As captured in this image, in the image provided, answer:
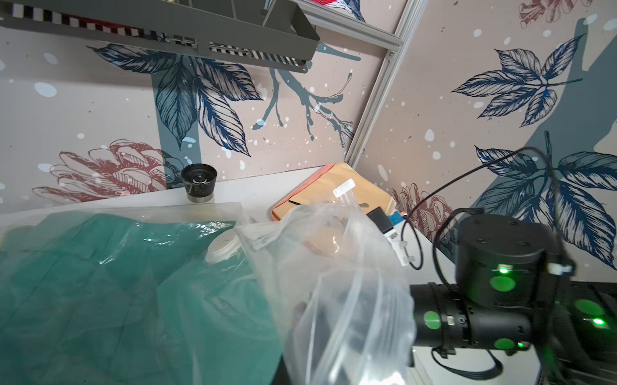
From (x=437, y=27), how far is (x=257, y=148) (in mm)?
607

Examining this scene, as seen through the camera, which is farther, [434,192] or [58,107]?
[434,192]

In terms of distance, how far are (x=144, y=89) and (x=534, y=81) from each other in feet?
2.731

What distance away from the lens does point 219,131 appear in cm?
57.6

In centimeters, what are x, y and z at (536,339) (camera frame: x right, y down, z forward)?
(19.4, 12.0, 18.2)

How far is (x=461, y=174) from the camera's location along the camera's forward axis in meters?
0.616

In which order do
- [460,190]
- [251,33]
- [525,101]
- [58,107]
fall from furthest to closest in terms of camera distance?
[460,190] → [525,101] → [58,107] → [251,33]

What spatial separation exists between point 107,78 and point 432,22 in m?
0.794

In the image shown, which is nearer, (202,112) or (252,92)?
(202,112)

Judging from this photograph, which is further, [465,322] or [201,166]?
[201,166]

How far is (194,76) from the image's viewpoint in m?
0.476

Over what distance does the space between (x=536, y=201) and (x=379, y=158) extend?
1.435ft

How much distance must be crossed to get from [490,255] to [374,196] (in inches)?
22.71

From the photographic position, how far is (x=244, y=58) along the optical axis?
0.360 meters

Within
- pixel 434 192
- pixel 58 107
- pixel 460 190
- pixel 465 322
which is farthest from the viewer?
pixel 434 192

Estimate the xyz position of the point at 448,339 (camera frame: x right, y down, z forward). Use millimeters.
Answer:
(132, 132, 201)

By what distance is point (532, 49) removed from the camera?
0.468 meters

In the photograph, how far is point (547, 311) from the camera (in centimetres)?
17.1

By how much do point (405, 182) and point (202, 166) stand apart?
2.105 ft

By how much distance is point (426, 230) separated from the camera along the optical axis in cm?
72.2

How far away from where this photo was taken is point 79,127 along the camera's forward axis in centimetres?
41.5

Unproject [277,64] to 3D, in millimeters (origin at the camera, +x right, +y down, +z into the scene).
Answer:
(-53, -208, 387)

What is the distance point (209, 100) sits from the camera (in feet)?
1.714
